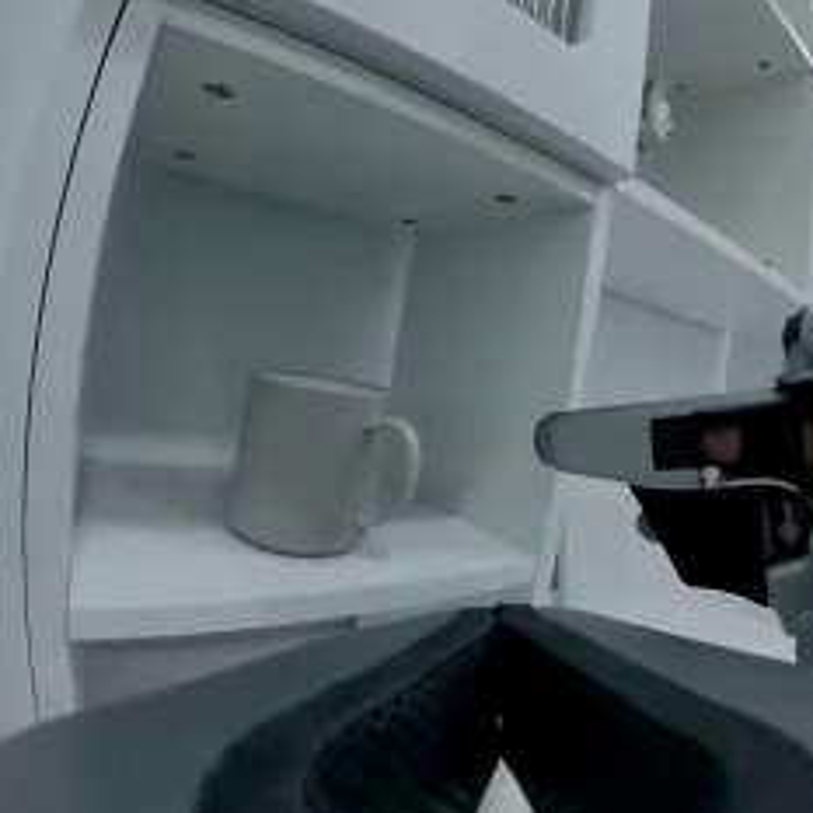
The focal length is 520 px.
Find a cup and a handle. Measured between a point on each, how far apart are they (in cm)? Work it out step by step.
Cup: pixel (322, 465), depth ≈ 25.9 cm
Handle: pixel (385, 434), depth ≈ 27.5 cm
Offset in the image plane ≈ 3.3 cm
Depth offset = 27.5 - 25.9 = 1.6 cm
Straight-line distance = √(offset in the image plane² + depth offset²) = √(3.3² + 1.6²) = 3.7 cm
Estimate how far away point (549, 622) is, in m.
0.099
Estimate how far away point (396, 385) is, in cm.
48.5
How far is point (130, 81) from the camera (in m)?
0.163
